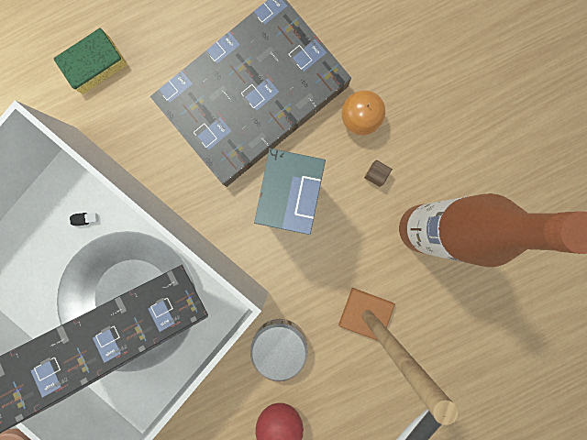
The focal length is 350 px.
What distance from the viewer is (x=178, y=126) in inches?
20.21

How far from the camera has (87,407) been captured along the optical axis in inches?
19.96

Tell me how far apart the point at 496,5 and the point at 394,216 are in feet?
1.221

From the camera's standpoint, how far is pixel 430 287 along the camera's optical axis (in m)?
0.542

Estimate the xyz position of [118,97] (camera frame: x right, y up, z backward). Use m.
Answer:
(-0.276, 0.194, -0.549)

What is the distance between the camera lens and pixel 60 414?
1.532 ft

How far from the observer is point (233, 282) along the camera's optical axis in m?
0.440

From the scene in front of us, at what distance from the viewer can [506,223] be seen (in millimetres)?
306

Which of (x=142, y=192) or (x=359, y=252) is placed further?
(x=359, y=252)

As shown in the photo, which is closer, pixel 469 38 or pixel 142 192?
pixel 142 192

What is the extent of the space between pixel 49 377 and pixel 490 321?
0.574m

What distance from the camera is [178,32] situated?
550mm

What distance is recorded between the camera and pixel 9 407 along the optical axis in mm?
303

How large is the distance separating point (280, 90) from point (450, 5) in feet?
1.010

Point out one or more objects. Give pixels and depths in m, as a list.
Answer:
- can [279,350]: 0.507 m
- block [378,173]: 0.518 m
- bottle [489,230]: 0.320 m
- sponge [90,61]: 0.524 m

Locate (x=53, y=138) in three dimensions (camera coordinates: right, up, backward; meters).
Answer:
(-0.295, 0.100, -0.428)

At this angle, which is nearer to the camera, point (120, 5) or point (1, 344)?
point (1, 344)

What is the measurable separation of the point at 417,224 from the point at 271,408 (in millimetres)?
336
